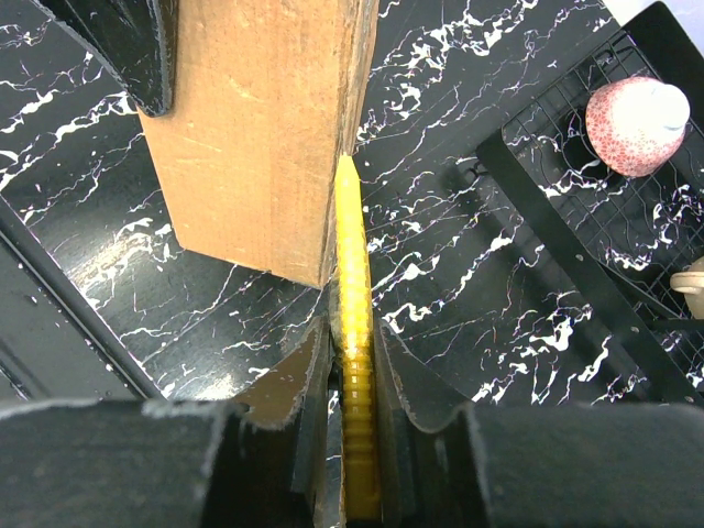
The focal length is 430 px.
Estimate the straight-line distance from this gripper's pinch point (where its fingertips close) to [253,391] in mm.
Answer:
68

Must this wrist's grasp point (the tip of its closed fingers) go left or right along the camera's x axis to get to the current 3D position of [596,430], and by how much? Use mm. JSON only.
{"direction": "right", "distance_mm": 20}

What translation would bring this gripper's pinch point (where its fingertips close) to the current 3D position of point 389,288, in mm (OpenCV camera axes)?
(36, 1, 290)

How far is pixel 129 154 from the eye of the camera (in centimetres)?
39.6

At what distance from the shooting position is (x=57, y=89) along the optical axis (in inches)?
15.30

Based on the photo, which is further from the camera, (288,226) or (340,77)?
(288,226)

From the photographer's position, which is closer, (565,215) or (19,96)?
(19,96)

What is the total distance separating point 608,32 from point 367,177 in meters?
0.399

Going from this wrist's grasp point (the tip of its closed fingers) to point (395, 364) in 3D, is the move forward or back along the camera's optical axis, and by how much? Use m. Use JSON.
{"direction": "back", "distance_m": 0.052}

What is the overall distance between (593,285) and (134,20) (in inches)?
17.88

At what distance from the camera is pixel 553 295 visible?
48.4 cm

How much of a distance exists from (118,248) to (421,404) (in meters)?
0.384

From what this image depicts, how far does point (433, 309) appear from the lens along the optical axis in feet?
1.467

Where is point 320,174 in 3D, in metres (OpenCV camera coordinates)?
(-0.016, -0.042, 0.191)

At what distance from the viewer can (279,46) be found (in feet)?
0.491

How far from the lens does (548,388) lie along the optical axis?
0.466 metres

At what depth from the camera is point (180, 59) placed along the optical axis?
163mm

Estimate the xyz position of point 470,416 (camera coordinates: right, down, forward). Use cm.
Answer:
(0.9, 1.1, 3.3)

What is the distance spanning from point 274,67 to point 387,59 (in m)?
0.361

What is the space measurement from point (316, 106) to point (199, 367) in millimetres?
296

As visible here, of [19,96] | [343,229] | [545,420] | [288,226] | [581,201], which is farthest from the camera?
[581,201]

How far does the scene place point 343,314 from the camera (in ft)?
0.425

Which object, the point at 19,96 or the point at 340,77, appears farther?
the point at 19,96

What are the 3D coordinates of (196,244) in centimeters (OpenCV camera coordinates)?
(-9.7, -1.5, 26.0)

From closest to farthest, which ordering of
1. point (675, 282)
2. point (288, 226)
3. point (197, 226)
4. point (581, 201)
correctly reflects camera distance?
point (288, 226) < point (197, 226) < point (675, 282) < point (581, 201)

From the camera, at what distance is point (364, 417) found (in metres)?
0.111

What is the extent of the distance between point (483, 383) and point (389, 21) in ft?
1.347
